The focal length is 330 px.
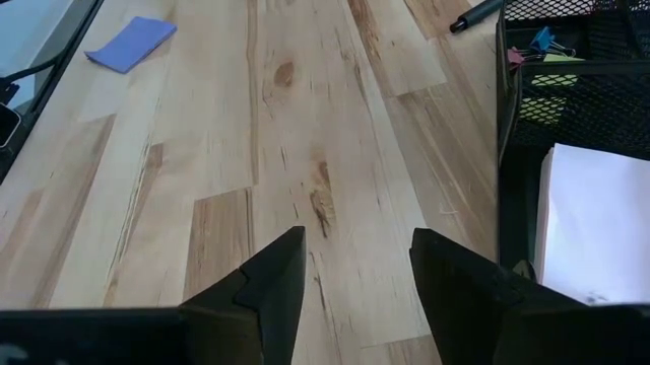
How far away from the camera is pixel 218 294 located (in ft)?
0.209

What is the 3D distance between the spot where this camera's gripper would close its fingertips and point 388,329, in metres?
0.057

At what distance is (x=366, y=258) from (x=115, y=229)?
0.165m

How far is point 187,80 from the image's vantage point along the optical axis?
0.292 meters

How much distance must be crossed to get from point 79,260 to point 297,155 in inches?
5.95

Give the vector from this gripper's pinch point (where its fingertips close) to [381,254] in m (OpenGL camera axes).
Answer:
(0.014, -0.016, -0.052)

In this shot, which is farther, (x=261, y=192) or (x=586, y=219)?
(x=261, y=192)

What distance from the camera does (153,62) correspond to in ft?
1.068

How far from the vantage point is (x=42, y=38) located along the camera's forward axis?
1.355ft

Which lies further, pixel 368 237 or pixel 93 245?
pixel 93 245

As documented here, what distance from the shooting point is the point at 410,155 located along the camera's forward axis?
0.190m

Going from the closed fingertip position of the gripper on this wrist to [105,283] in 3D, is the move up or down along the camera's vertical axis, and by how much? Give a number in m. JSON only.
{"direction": "down", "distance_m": 0.039}

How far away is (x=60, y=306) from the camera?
0.190 m

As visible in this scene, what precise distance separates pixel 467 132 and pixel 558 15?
0.102 m

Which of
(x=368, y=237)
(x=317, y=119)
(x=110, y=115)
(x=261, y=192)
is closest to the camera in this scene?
(x=368, y=237)

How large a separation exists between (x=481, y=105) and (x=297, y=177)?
118 mm

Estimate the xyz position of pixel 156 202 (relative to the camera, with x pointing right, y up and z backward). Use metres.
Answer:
(-0.114, -0.012, -0.218)

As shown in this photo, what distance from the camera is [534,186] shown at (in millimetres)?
159

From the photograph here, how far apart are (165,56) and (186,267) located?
0.239 metres

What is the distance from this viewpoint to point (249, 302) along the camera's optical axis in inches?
2.39

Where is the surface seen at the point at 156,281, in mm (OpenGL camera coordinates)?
(-96, -54, -184)

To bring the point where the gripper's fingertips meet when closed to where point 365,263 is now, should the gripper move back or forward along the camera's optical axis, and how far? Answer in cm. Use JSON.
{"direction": "forward", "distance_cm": 5.2}

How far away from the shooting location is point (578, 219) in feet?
0.415

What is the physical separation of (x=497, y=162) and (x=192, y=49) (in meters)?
0.292

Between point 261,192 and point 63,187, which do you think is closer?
point 261,192

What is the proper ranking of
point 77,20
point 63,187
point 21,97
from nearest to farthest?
point 63,187 < point 21,97 < point 77,20

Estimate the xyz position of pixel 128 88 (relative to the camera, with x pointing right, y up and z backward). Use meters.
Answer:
(-0.189, 0.089, -0.309)
